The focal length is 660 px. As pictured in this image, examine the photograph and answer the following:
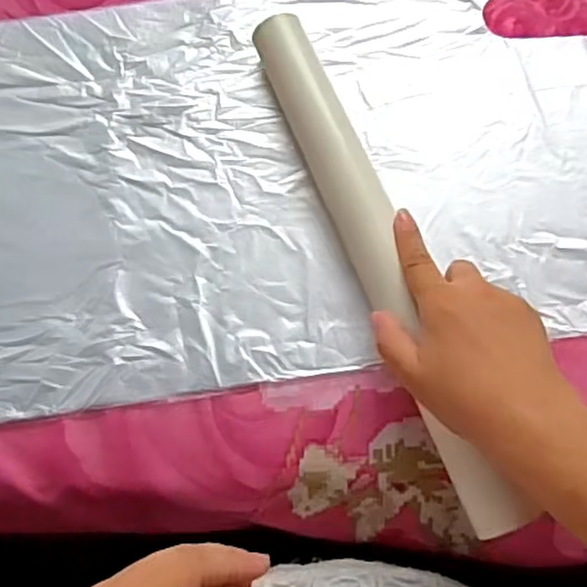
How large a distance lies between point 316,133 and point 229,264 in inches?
4.23

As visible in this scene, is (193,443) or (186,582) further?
(193,443)

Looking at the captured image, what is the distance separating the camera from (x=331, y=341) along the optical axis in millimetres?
436

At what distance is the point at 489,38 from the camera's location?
47.4 cm

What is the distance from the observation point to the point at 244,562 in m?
0.351

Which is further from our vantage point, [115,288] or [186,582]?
[115,288]

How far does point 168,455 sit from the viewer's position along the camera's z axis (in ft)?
1.411

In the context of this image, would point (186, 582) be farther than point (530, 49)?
No

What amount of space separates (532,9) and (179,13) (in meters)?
0.277

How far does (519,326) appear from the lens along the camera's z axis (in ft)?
1.144

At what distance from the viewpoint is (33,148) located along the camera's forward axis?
492 mm

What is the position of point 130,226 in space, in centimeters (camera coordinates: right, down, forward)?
(-11.3, -4.9, 46.6)

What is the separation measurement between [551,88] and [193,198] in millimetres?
270

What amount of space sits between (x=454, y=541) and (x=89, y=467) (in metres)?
0.233

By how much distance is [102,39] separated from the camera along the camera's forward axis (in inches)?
19.64

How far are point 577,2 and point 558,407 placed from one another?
0.329m

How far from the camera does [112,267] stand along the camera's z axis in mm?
461

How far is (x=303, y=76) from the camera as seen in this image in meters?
0.449

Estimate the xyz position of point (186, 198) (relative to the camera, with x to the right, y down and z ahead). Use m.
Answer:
(-0.075, -0.069, 0.466)

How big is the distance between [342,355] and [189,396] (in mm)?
100

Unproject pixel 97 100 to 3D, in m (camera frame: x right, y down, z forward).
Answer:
(-0.147, -0.148, 0.491)
